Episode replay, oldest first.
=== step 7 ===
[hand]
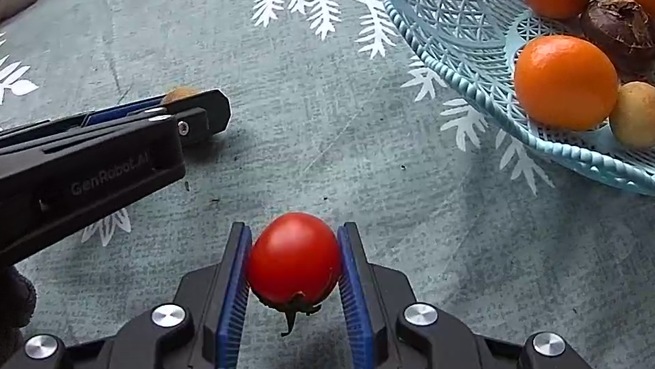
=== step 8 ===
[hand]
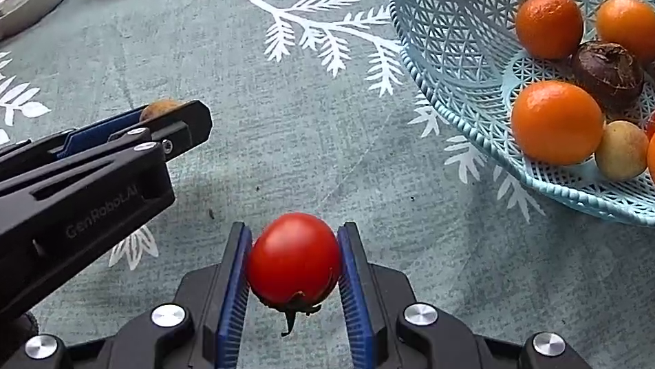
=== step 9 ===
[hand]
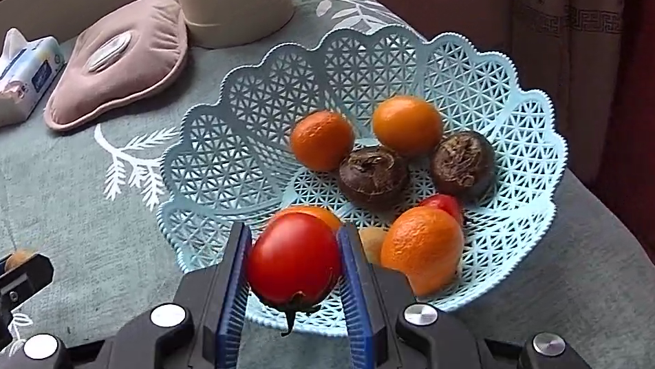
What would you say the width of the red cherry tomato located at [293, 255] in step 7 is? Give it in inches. approximately 1.1 inches
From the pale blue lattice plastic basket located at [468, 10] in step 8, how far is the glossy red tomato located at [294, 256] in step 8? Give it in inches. approximately 7.3 inches
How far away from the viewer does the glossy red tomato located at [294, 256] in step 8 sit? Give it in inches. approximately 4.0 inches
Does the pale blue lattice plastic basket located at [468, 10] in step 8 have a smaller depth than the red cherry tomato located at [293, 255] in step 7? nope
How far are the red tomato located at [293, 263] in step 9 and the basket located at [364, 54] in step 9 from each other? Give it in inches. approximately 8.7 inches
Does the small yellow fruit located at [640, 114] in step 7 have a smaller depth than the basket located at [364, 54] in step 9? yep
